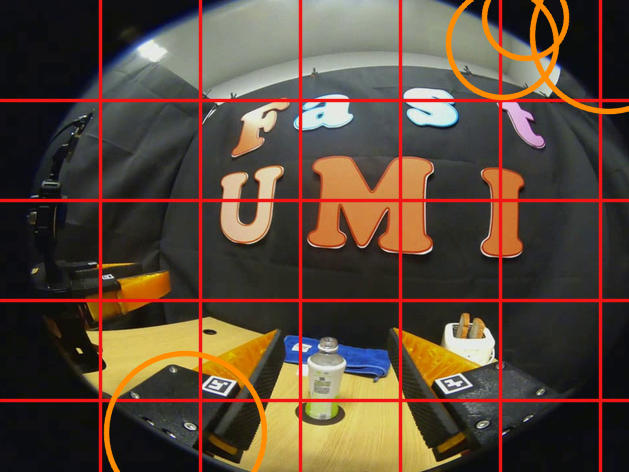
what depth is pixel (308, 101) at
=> About 745 mm
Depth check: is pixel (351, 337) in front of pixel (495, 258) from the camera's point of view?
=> Nope
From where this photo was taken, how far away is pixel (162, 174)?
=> About 776 mm
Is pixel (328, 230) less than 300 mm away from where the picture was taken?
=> Nope
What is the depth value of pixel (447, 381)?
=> About 54 mm
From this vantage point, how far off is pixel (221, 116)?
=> About 932 mm
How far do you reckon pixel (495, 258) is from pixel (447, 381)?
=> About 548 mm
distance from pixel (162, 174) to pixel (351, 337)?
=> About 1106 mm
